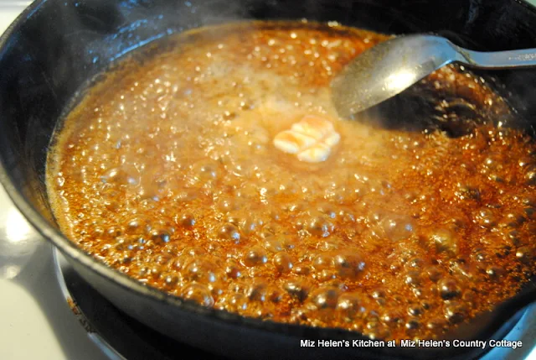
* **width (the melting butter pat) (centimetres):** 2.2
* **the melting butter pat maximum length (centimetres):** 3.1
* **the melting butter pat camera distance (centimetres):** 33.6
